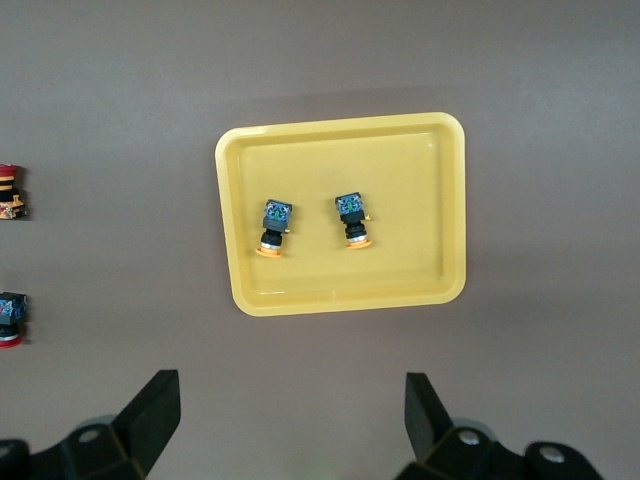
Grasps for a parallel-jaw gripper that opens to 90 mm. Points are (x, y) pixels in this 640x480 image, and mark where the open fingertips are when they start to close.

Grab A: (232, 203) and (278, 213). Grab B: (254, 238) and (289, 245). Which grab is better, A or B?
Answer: B

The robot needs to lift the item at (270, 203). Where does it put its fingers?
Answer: [[257, 222], [296, 231]]

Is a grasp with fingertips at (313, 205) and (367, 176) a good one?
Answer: No

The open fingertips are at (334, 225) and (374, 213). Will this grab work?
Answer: Yes

